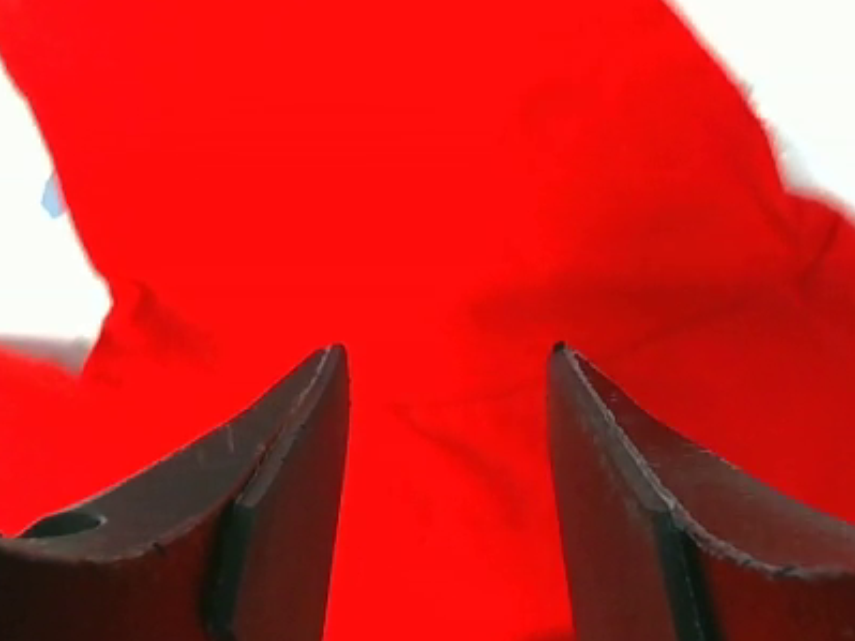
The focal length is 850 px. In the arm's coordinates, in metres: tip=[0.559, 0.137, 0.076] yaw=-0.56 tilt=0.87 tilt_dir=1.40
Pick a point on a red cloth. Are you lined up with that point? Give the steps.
Red cloth: pixel (371, 99)
Where the gripper would land, going straight down: (542, 324)
Gap right in the image ≈ -0.043 m
Gap up in the image ≈ 0.054 m
Image right, in the arm's axes = (cos(yaw), sin(yaw)) = (cos(-0.56), sin(-0.56)) = (0.847, -0.531)
Image up, in the arm's axes = (-sin(yaw), cos(yaw)) = (0.531, 0.847)
Move = gap right × image right + gap up × image up = -0.043 × (0.847, -0.531) + 0.054 × (0.531, 0.847) = (-0.008, 0.069) m
Goal = tip + move = (0.559, 0.137) + (-0.008, 0.069) = (0.551, 0.206) m
Length of the move = √((-0.008)² + 0.069²) = 0.069 m
Lined up (within 0.02 m)? 0.069 ≥ 0.02, so no
